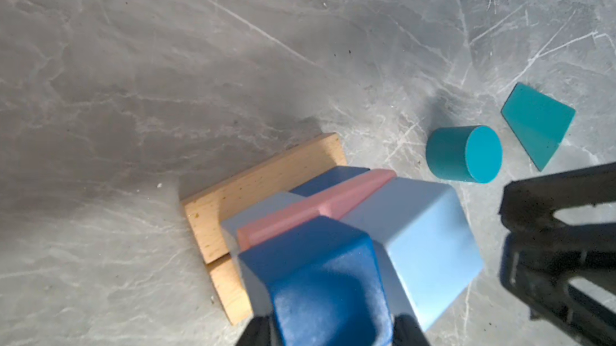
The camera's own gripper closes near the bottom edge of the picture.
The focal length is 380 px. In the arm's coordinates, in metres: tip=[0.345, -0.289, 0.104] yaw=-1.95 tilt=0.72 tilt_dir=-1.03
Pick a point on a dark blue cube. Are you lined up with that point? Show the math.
Dark blue cube: pixel (319, 293)
Where the gripper would land, going straight down: (329, 340)
Offset right in the picture ≈ -0.004 m
Offset up in the picture ≈ 0.012 m
Picture right, in the arm's axes = (cos(yaw), sin(yaw)) = (cos(-1.95), sin(-1.95)) = (-0.370, -0.929)
Picture up, in the arm's axes = (-sin(yaw), cos(yaw)) = (0.929, -0.370)
Move = offset right × picture right + offset up × picture up = -0.004 × (-0.370, -0.929) + 0.012 × (0.929, -0.370) = (0.013, -0.001) m
New position = tip + move = (0.345, -0.289) + (0.013, -0.001) = (0.358, -0.290) m
Length of the move = √(0.013² + (-0.001)²) = 0.013 m
Lined up (within 0.02 m)? 0.013 < 0.02, so yes
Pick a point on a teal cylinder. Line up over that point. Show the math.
Teal cylinder: pixel (463, 153)
Where the gripper would land, going straight down: (329, 340)
Offset right in the picture ≈ 0.113 m
Offset up in the picture ≈ 0.044 m
Picture right, in the arm's axes = (cos(yaw), sin(yaw)) = (cos(-1.95), sin(-1.95)) = (-0.370, -0.929)
Picture up, in the arm's axes = (-sin(yaw), cos(yaw)) = (0.929, -0.370)
Move = offset right × picture right + offset up × picture up = 0.113 × (-0.370, -0.929) + 0.044 × (0.929, -0.370) = (-0.001, -0.121) m
New position = tip + move = (0.345, -0.289) + (-0.001, -0.121) = (0.344, -0.410) m
Length of the move = √((-0.001)² + (-0.121)²) = 0.121 m
Lined up before moving (within 0.02 m)? 0.121 ≥ 0.02, so no
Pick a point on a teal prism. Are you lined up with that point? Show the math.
Teal prism: pixel (536, 122)
Where the gripper would land, going straight down: (329, 340)
Offset right in the picture ≈ 0.194 m
Offset up in the picture ≈ 0.063 m
Picture right, in the arm's axes = (cos(yaw), sin(yaw)) = (cos(-1.95), sin(-1.95)) = (-0.370, -0.929)
Picture up, in the arm's axes = (-sin(yaw), cos(yaw)) = (0.929, -0.370)
Move = offset right × picture right + offset up × picture up = 0.194 × (-0.370, -0.929) + 0.063 × (0.929, -0.370) = (-0.013, -0.204) m
New position = tip + move = (0.345, -0.289) + (-0.013, -0.204) = (0.332, -0.493) m
Length of the move = √((-0.013)² + (-0.204)²) = 0.204 m
Lined up (within 0.02 m)? 0.204 ≥ 0.02, so no
